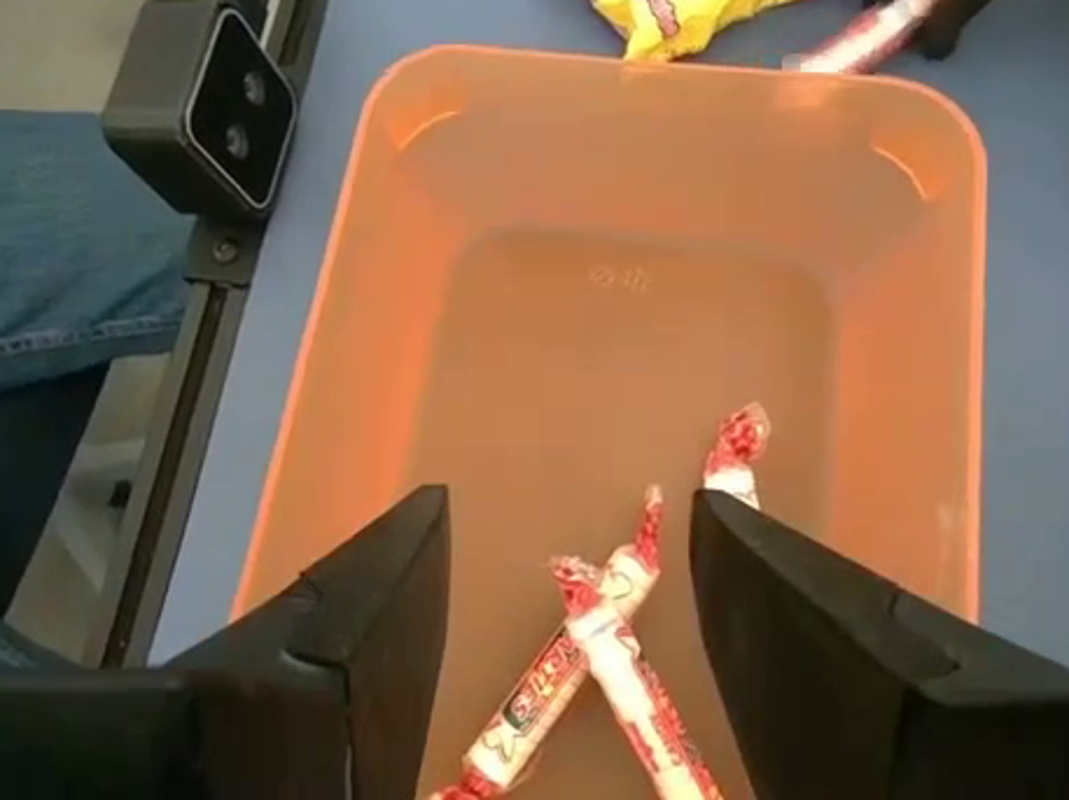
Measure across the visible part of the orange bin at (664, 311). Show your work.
Actual size ≈ 12.4 cm
Opposite edges: (283, 416), (981, 433)
Apparent size = √((981 - 283)² + (433 - 416)²) = 698 px
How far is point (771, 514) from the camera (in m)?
0.19
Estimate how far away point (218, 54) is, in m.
0.20
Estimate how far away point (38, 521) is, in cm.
58.0
